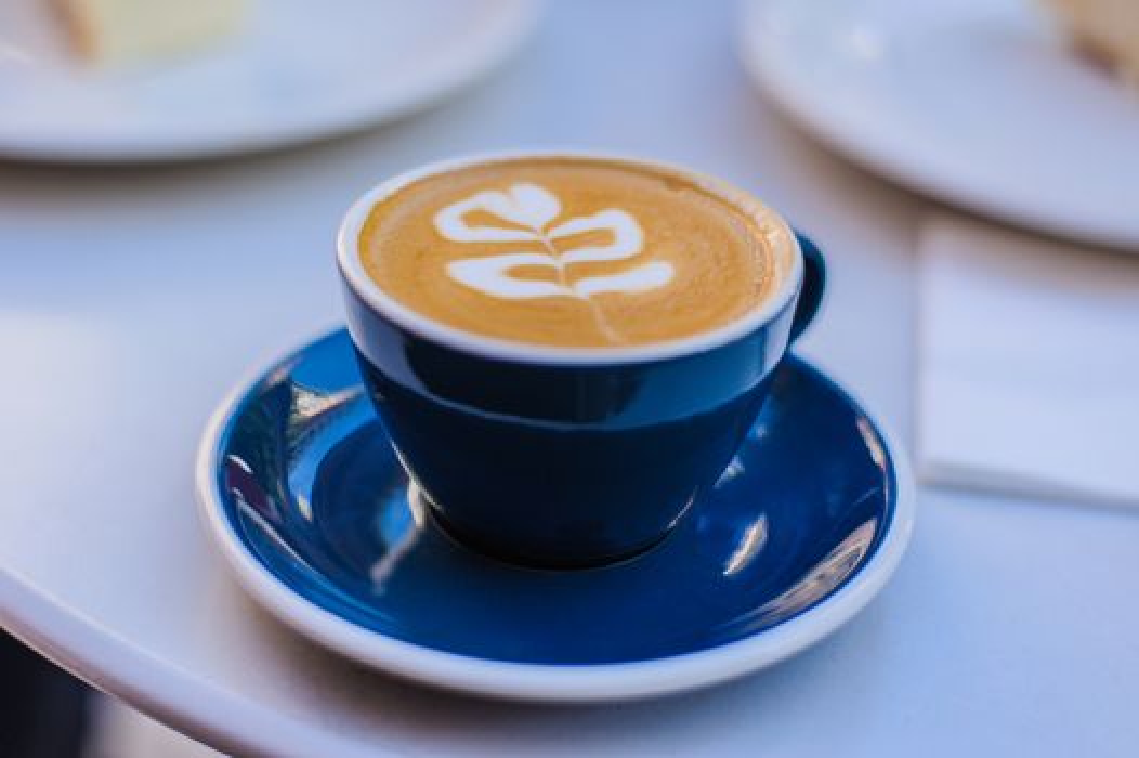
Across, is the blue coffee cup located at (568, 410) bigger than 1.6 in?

Yes

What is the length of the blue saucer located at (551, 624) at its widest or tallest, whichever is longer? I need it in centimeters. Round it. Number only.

14

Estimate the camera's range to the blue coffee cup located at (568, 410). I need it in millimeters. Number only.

398

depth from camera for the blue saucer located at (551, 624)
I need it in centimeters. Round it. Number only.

41

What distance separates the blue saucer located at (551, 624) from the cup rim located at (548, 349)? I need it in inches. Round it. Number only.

2

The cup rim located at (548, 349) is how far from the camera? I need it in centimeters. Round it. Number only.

39

